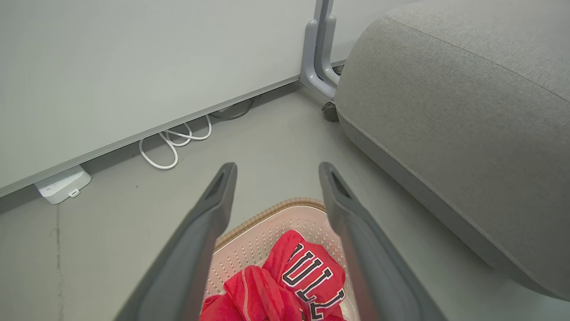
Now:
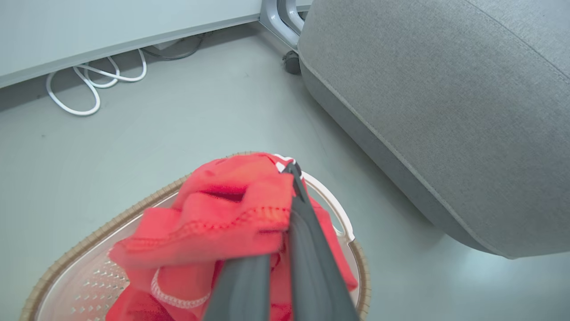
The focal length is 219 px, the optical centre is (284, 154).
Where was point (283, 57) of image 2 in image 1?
[322, 108]
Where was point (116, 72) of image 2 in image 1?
[189, 133]
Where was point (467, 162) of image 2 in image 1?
[510, 201]
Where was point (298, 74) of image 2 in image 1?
[336, 121]
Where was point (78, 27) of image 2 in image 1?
[166, 104]
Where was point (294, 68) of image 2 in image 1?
[332, 117]
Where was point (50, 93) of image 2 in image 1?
[141, 153]
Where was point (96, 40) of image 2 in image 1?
[178, 112]
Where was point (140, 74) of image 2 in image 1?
[207, 133]
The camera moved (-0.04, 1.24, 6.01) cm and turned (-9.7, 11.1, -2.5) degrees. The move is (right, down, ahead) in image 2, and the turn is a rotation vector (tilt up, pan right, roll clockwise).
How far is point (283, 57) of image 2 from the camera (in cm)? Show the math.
Same point in image 1: (322, 108)
Lens distortion: small
Without the rotation = (322, 108) rotated by (9.7, -11.1, 2.5) degrees = (283, 69)
Disparity in y = 69 - 57 = 12 px
Pixels from centre = 69 - 154 = -85 px
Depth = (focal length × move down - pixels from centre × move ahead) / disparity = (219 × 1.24 - (-85) × 6.01) / 12 = (271.56 - (-510.85)) / 12 = 782.41 / 12 = 65.2 cm
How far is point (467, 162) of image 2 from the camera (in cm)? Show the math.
Same point in image 1: (510, 201)
Lens distortion: too large to triangulate
Depth ≈ 29.7 cm
